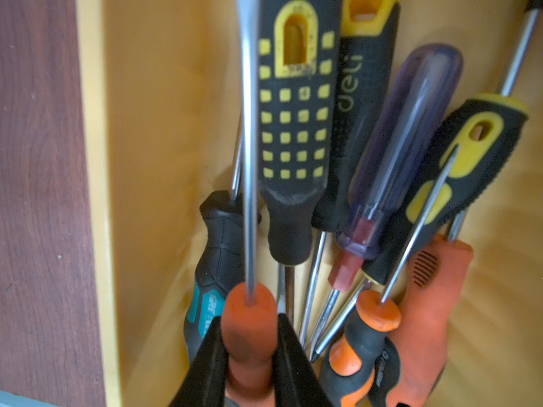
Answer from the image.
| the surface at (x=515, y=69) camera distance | 3.8 in. |
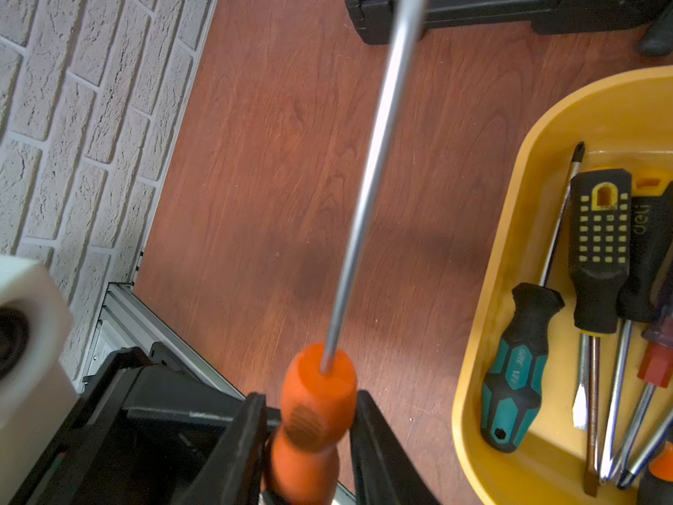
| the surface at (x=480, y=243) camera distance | 9.8 in. |
